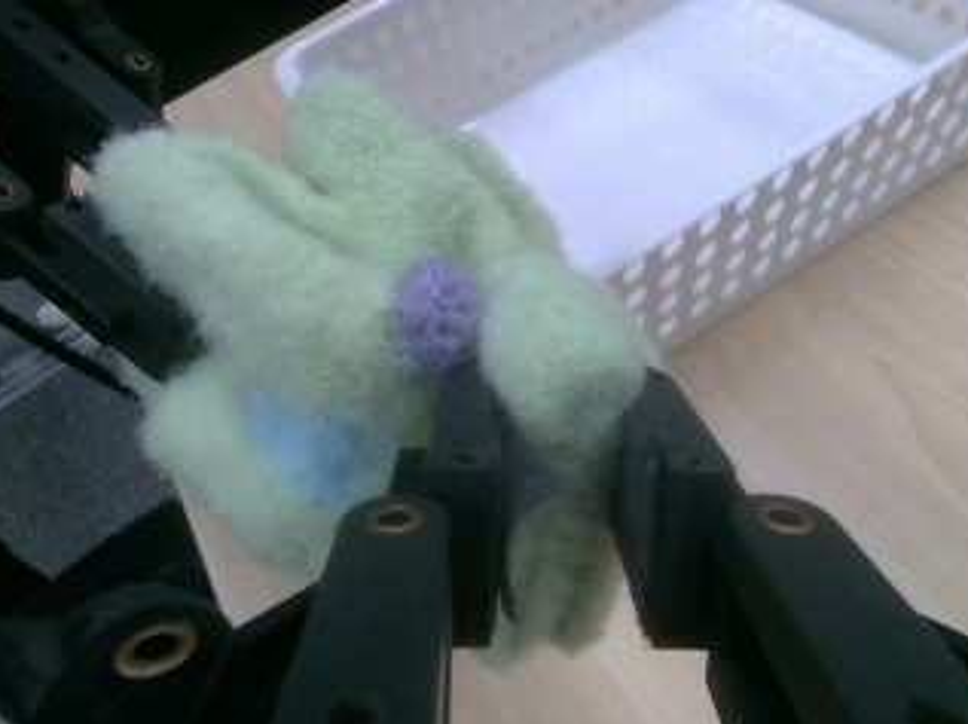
**Question:** Would you mind estimating how wide the small purple pom-pom seen at (438, 294) is, in meters?
**Answer:** 0.011 metres.

**Question:** camera to the small purple pom-pom seen at (438, 294) distance pls
(Unit: meters)
**Answer:** 0.089 metres.

